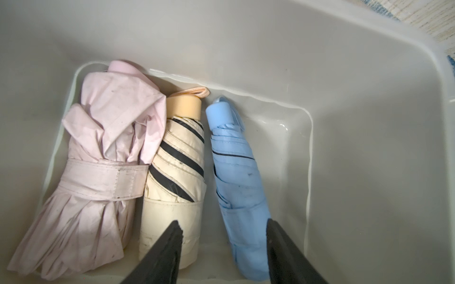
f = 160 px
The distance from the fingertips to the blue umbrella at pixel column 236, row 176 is seven centimetres.
